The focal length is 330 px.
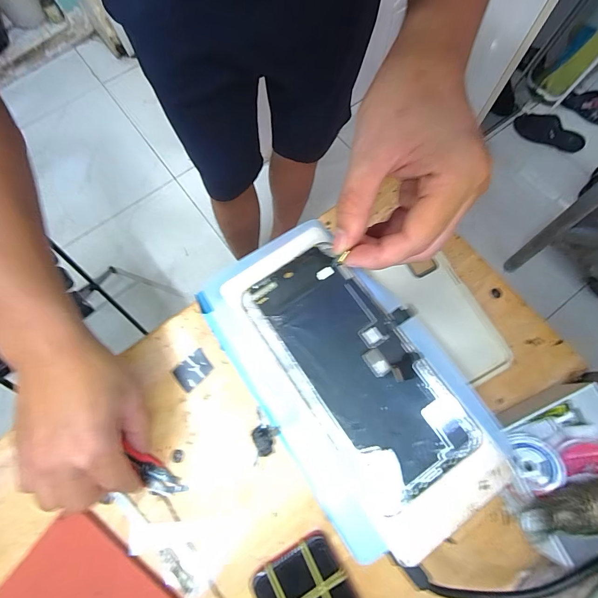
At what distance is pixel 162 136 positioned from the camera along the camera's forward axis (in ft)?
4.287

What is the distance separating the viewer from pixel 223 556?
28.9cm

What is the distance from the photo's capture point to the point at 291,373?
7.91 inches

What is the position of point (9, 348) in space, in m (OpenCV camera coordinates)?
(-0.207, 0.035, 0.238)

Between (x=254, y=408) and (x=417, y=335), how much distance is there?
192 millimetres

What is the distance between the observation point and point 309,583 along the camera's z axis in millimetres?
272

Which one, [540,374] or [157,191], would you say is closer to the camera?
[540,374]

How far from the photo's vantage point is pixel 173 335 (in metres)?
0.349

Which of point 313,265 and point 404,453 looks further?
point 313,265

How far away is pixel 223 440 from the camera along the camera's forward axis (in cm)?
32.1

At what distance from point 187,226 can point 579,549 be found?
120.8 cm

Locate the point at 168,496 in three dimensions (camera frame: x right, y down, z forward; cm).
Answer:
(-11.9, 18.1, 30.5)

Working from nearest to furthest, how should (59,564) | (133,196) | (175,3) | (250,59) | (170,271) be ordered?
1. (59,564)
2. (175,3)
3. (250,59)
4. (170,271)
5. (133,196)

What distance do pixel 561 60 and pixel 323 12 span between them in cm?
118.5

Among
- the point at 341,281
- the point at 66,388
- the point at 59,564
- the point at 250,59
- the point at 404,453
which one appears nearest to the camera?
the point at 404,453

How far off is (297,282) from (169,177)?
1219mm

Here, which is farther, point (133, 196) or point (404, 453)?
point (133, 196)

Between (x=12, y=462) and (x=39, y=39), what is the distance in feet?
5.635

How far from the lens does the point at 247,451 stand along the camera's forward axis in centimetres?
31.8

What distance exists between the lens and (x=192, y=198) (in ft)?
4.002

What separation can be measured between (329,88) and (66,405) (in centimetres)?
57.5

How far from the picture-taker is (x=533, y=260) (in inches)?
40.17

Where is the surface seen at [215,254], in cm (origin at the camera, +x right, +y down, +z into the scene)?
(-29.1, -15.6, 116.5)
